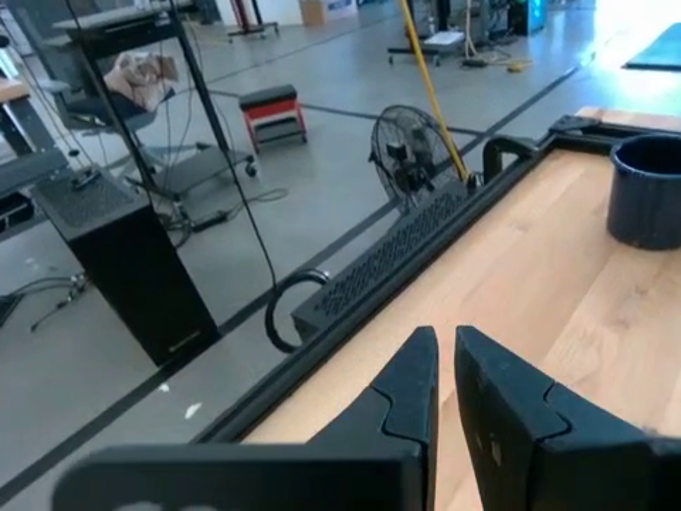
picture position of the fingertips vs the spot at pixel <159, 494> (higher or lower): Higher.
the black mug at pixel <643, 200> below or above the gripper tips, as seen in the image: Above.
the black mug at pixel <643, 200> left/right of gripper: Right.
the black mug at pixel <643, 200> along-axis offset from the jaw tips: 35.0cm.
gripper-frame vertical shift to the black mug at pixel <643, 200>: Down by 4.4cm.
